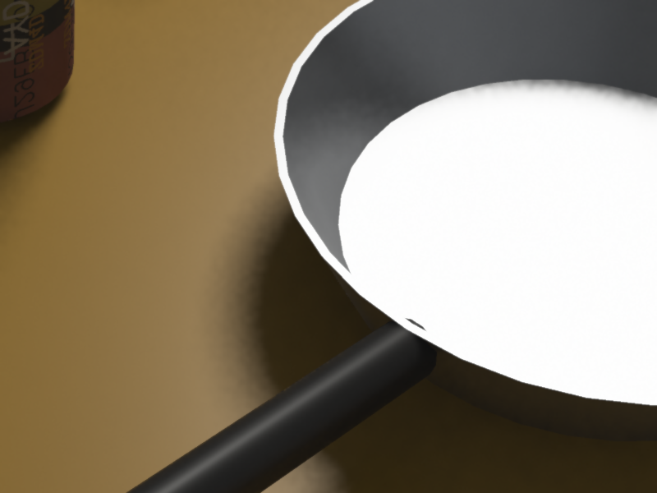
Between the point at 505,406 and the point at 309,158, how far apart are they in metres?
0.123

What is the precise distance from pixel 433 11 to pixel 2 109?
17.2 cm

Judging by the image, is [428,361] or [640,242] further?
[640,242]

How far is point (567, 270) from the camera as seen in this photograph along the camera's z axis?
2.563 ft

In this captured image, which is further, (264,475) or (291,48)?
(291,48)

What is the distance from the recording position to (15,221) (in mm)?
779

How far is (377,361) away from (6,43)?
20.3 cm

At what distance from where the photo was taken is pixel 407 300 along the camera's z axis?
0.762m

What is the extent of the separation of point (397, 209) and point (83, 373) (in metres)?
0.140

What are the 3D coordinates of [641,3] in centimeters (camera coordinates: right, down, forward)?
(12.5, -9.7, 85.4)

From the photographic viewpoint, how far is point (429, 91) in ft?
2.768

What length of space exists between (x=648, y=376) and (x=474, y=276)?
74mm

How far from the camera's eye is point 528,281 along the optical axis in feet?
2.544

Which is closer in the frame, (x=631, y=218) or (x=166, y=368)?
(x=166, y=368)

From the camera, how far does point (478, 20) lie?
849 mm

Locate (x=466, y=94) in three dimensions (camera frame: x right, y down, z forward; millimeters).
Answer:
(55, -60, 850)

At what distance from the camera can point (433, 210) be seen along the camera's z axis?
0.798 meters

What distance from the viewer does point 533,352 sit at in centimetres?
75.0

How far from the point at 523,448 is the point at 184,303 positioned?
0.428ft

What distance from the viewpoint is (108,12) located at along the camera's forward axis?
87.3 centimetres

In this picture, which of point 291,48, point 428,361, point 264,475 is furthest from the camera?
point 291,48

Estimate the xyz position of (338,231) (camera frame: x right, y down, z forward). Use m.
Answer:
(0.004, -0.006, 0.783)

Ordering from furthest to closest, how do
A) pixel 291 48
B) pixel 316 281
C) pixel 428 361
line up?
pixel 291 48 > pixel 316 281 > pixel 428 361
